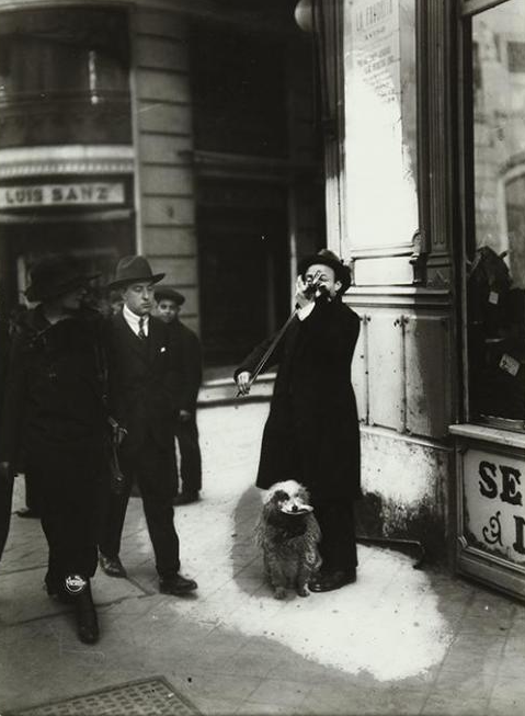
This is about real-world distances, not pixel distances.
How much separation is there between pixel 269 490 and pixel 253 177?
2845 mm

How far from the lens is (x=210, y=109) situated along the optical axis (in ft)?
16.4

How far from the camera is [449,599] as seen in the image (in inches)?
157

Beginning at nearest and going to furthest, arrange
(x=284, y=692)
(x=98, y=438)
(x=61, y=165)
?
(x=284, y=692), (x=98, y=438), (x=61, y=165)

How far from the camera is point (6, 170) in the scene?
4390 mm

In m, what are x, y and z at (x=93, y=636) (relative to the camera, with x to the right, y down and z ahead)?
(-0.86, 1.42, 3.80)

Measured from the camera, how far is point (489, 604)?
392 cm

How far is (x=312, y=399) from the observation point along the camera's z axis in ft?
13.9

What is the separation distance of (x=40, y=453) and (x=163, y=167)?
248 cm

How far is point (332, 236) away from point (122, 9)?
6.00 feet

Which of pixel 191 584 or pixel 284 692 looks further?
pixel 191 584

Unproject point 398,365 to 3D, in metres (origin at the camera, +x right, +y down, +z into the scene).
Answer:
(0.82, 0.05, 4.45)

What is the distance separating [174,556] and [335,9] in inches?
132

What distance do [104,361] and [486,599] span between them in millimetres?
2425

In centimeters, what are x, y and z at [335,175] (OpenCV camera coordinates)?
(47, -116, 472)

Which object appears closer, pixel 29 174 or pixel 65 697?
pixel 65 697

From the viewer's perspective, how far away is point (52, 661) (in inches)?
145

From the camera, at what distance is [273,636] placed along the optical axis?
377cm

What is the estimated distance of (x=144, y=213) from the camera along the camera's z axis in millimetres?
5102

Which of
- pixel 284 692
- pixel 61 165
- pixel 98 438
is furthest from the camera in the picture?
pixel 61 165

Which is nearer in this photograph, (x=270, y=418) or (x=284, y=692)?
(x=284, y=692)

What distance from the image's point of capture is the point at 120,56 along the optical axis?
16.9 ft

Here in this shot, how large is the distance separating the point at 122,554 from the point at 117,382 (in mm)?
1000
